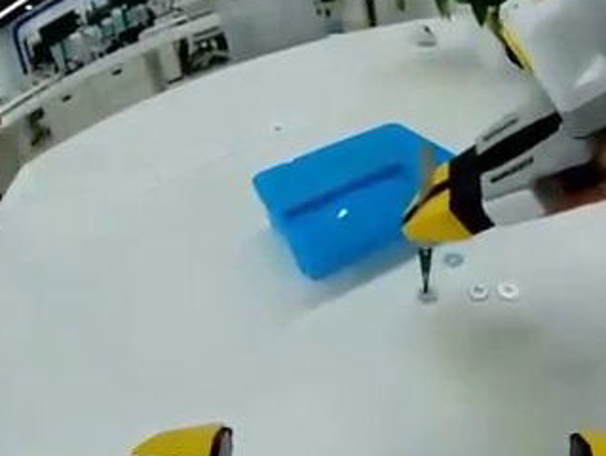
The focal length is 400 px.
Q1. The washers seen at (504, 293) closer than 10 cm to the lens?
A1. no

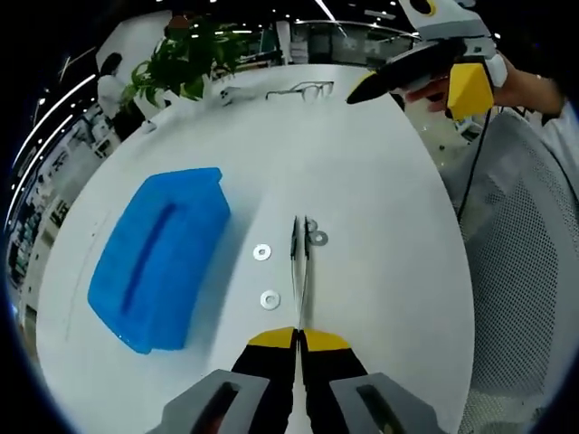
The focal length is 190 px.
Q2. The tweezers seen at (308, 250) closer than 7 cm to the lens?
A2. no

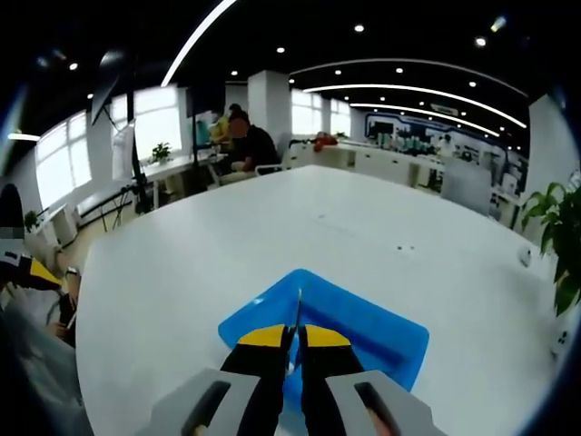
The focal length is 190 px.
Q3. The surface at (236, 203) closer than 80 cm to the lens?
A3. yes

